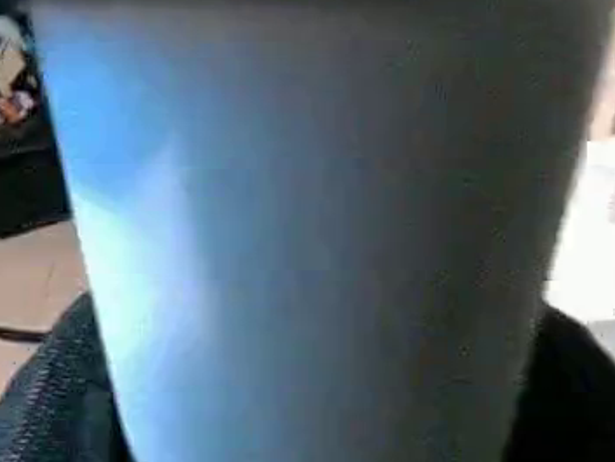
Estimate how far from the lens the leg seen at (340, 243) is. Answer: From the lens, the leg seen at (340, 243) is about 0.048 m away.
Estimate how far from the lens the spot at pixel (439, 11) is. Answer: From the lens, the spot at pixel (439, 11) is about 0.040 m away.
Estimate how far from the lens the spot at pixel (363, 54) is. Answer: From the lens, the spot at pixel (363, 54) is about 0.041 m away.
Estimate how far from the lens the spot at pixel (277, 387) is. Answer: From the lens, the spot at pixel (277, 387) is about 0.055 m away.
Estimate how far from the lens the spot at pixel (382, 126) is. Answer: From the lens, the spot at pixel (382, 126) is about 0.043 m away.
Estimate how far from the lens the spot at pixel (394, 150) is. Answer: From the lens, the spot at pixel (394, 150) is about 0.044 m away.
